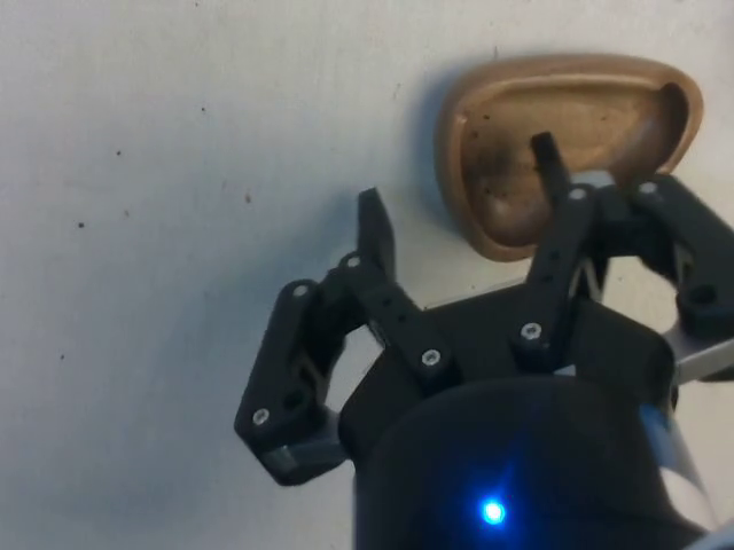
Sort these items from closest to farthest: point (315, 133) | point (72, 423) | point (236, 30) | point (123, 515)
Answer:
point (236, 30) → point (315, 133) → point (72, 423) → point (123, 515)

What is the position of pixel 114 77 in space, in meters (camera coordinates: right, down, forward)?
(-0.091, -0.075, 0.251)

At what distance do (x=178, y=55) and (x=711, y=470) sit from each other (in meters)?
0.329

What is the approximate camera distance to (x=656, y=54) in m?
0.256

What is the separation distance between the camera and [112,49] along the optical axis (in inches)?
9.68

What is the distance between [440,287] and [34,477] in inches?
8.81

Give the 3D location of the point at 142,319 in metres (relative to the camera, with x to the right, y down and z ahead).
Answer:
(-0.098, 0.014, 0.305)

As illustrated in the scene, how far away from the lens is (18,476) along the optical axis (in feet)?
1.144

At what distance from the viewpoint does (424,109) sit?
0.262 metres

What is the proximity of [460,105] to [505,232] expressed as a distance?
59 mm

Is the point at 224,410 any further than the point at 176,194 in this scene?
Yes

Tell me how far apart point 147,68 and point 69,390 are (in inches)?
6.15

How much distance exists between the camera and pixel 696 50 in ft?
0.841

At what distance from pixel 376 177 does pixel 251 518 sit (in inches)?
8.02

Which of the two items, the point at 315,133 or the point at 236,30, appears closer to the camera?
the point at 236,30

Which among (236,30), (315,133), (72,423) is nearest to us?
(236,30)

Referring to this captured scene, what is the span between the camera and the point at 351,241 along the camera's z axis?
0.289m

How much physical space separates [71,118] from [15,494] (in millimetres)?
205

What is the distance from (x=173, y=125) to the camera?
0.856 ft

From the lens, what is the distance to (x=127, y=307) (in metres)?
0.301

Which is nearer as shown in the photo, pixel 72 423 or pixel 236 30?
pixel 236 30

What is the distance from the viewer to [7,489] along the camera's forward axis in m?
0.353

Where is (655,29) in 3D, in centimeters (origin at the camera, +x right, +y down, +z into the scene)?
(10.2, -9.2, 25.2)
